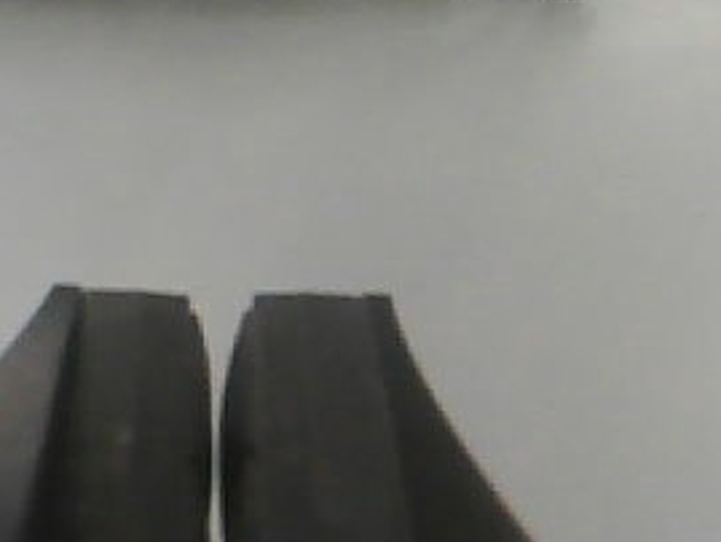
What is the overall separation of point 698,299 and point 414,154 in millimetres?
489

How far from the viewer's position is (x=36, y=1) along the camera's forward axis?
253.7cm

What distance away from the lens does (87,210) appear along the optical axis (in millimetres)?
1895

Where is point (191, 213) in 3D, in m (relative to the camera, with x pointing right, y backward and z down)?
(-0.238, -1.885, -0.079)

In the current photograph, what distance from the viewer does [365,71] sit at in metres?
2.25

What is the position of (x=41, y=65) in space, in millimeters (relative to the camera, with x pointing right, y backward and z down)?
(-564, -2298, -359)

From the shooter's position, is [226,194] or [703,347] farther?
[226,194]

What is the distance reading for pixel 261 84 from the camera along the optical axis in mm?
2218

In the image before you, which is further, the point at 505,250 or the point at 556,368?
the point at 505,250

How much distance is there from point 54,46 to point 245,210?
0.69 meters

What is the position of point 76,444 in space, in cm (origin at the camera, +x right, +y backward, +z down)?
(-2.0, -9.5, 1.2)

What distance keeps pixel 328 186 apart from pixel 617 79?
0.56m

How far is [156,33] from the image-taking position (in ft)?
7.87

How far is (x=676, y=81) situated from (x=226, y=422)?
2174mm

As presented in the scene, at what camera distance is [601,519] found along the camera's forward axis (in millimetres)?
1408

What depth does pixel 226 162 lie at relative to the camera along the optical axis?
6.566 feet

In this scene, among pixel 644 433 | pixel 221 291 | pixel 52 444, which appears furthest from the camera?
pixel 221 291

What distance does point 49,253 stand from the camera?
1802 mm

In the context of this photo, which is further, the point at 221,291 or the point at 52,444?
the point at 221,291

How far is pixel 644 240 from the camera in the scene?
1818 mm

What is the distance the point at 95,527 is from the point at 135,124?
6.758 ft

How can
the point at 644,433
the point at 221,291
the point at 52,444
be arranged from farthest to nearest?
the point at 221,291, the point at 644,433, the point at 52,444

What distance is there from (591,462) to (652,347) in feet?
0.71
